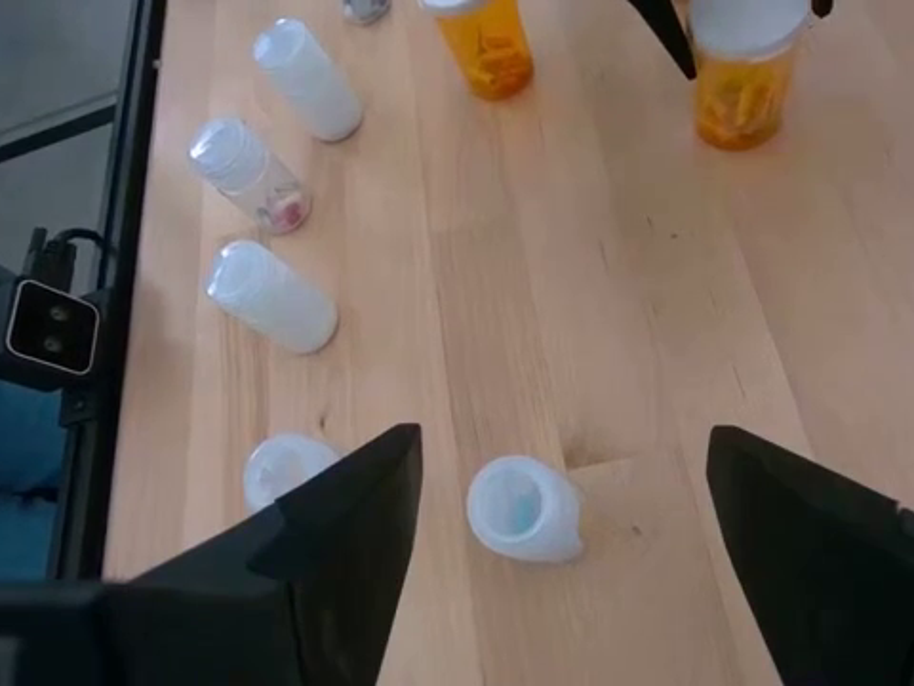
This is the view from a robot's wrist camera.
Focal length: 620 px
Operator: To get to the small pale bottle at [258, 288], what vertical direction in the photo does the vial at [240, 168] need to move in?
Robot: down
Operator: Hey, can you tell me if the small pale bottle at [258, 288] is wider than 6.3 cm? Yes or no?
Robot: no
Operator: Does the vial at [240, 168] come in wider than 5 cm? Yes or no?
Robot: no
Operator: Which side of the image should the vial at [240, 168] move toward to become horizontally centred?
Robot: right
